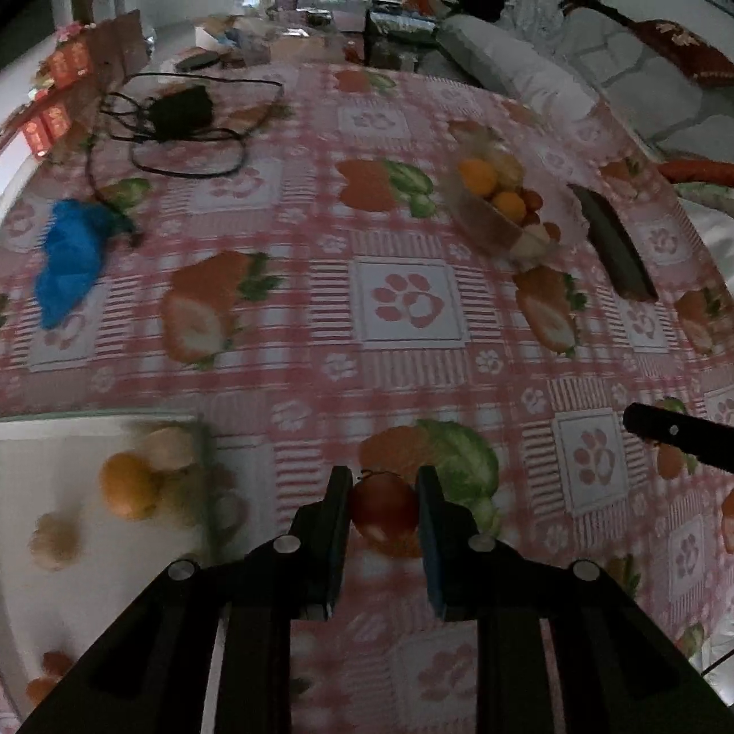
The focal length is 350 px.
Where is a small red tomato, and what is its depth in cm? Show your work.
Location: (382, 500)
Edges: (378, 472), (389, 541)
Size in pixels = √((389 − 378)² + (541 − 472)²) = 70 px
Actual size ≈ 2.3 cm
Depth = focal length × actual size ÷ size in pixels = 350 × 2.3 ÷ 70 = 11.5 cm
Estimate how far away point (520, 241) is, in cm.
21.7
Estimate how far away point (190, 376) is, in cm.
18.2
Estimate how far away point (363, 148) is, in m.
0.273
